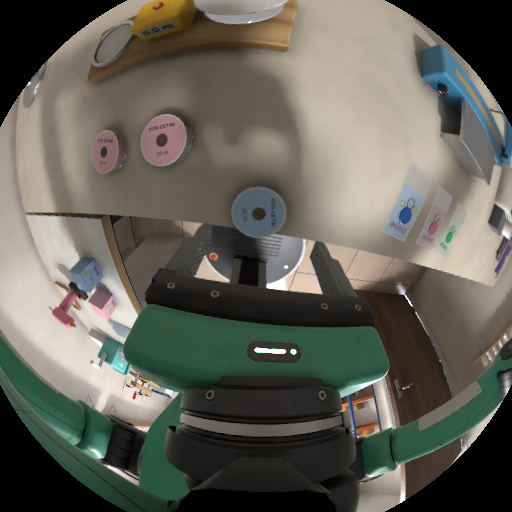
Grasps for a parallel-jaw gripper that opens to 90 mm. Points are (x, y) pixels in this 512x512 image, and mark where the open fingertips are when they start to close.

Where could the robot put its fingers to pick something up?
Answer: [[225, 207], [291, 212]]

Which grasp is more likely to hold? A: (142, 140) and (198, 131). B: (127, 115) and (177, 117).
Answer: A

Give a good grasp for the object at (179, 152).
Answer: [[164, 172], [173, 108]]

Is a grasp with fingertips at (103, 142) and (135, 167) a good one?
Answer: No

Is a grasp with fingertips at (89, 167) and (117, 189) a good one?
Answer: No

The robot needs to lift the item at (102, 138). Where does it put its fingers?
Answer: [[111, 177], [112, 123]]

